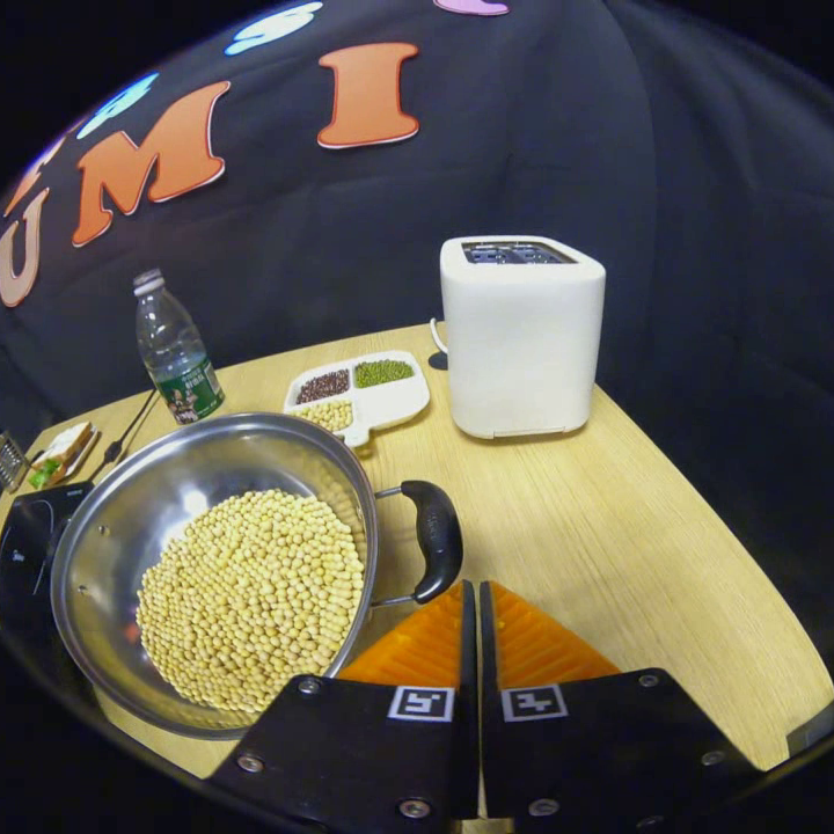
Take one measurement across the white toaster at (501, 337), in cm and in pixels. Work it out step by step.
Actual size ≈ 11.2 cm
Edges: (445, 339), (600, 335)
Size in the image = √((600 - 445)² + (339 - 335)²) = 155 px
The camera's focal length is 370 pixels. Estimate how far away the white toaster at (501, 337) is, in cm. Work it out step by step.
Distance = focal length · actual size / size in the image = 370 · 11.2 / 155 = 26.7 cm
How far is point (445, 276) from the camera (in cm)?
23.6
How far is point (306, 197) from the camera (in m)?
0.428
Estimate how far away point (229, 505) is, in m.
0.239
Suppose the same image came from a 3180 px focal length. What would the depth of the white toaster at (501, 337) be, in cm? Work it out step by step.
Distance = focal length · actual size / size in the image = 3180 · 11.2 / 155 = 229.8 cm
